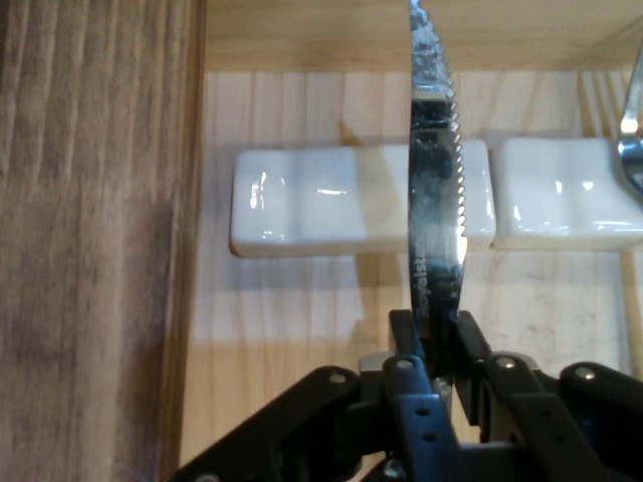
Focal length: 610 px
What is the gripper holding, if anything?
It is holding a metal knife with a serrated edge, with the blade pointing toward the top of the photo.
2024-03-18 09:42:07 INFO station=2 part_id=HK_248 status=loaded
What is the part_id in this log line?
HK_248
checking depth order, the serrated knife at (x=434, y=200) or the point at (x=510, y=101) nearer the camera? Tell me briefly.
The closer one is the serrated knife at (x=434, y=200).
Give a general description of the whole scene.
The view looks down on a pale wooden tray or box with two white grooved blocks lying in it. A darker brown wooden surface runs along the left side, and part of a metal utensil shows at the right edge. A black gripper reaches in from the bottom and casts shadows below it.
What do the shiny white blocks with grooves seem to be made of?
They seem to be made of glazed ceramic.
What distance separates the point at (x=369, y=180) from the camera? (in centimetres) Roughly is fine. Tell me briefly.
The camera is 25 cm from the point at (x=369, y=180).
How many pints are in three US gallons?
There are 24 US pints in three US gallons.
Guess how far the point at (x=523, y=28) is from the lens. (in centimetres) Roughly is fine. Tell me briefly.
Its depth is about 24 cm.
